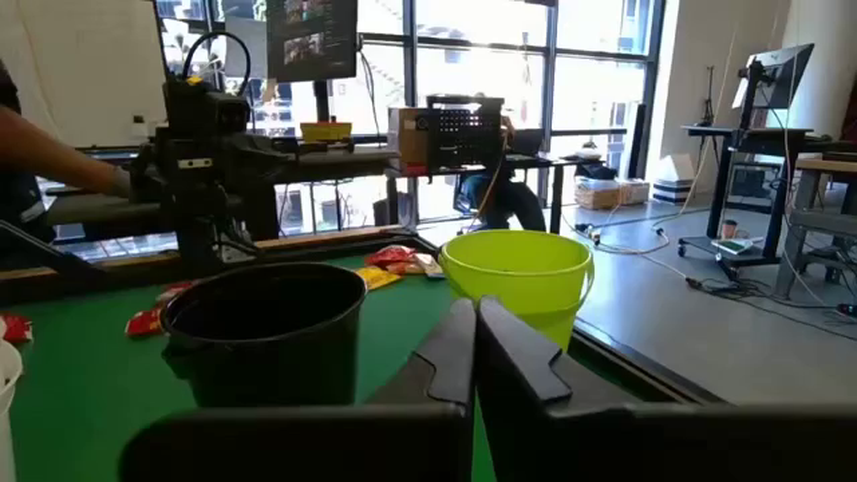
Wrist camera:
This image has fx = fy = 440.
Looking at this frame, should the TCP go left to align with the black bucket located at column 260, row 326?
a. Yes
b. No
a
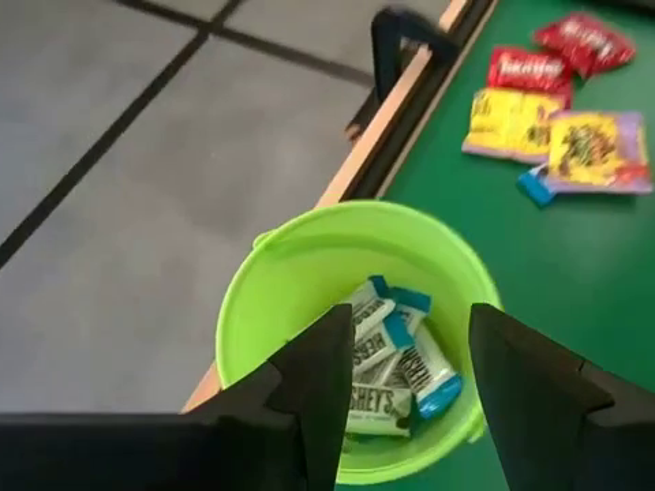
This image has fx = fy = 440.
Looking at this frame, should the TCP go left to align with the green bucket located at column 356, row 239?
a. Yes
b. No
a
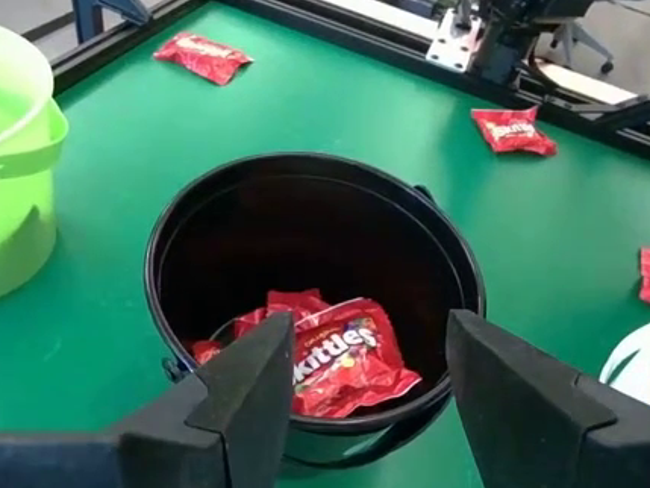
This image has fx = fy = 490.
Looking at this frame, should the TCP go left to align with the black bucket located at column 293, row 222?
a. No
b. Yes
b
